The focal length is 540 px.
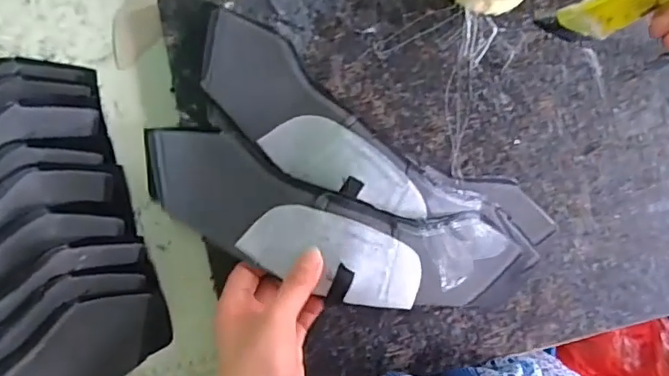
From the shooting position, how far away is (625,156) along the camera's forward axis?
493 millimetres

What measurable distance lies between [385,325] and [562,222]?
187 millimetres

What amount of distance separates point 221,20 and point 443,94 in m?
0.193

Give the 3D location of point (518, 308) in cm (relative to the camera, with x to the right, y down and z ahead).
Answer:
(16.7, 10.9, 48.2)

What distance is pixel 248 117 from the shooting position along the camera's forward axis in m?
0.433

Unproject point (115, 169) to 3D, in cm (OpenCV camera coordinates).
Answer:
(-17.2, -1.5, 43.9)

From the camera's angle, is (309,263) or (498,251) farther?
(498,251)

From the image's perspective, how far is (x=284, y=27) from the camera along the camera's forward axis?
0.453 meters

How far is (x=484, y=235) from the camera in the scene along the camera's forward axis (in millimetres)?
456

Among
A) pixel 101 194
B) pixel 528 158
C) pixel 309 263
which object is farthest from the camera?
pixel 528 158

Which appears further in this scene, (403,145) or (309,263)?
(403,145)

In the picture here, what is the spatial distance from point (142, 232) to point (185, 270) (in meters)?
0.048

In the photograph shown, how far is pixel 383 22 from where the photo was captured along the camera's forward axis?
46.1 centimetres

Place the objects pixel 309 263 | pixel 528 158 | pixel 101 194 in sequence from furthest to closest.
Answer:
pixel 528 158, pixel 101 194, pixel 309 263

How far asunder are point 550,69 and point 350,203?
234mm

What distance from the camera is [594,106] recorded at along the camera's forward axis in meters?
0.488

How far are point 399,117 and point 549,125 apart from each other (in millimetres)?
140

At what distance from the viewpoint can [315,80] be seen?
0.455 meters

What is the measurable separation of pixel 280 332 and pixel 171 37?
249 mm

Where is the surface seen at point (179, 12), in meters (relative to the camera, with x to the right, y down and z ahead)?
(-0.122, -0.138, 0.438)

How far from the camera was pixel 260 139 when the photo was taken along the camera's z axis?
43.1 cm

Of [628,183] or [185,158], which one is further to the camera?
[628,183]

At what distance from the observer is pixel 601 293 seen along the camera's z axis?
0.492 m
